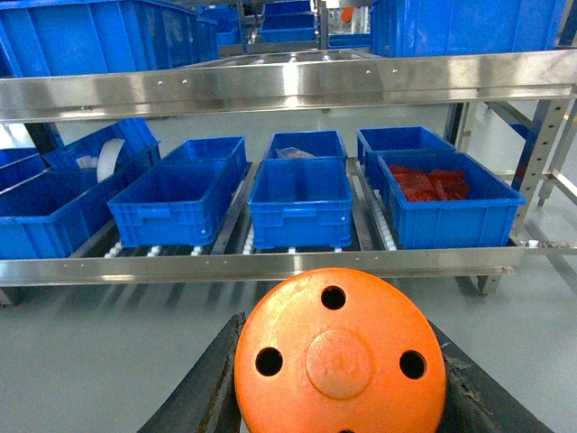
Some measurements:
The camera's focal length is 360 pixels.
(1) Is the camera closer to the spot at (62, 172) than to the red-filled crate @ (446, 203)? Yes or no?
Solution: no
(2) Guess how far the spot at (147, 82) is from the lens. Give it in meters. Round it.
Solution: 0.82 m
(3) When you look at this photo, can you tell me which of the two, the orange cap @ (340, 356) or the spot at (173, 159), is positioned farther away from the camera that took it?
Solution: the spot at (173, 159)
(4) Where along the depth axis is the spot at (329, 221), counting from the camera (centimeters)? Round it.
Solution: 113 cm
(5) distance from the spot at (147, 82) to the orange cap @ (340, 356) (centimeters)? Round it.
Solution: 90 cm
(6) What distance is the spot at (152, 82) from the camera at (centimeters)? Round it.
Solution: 82 cm
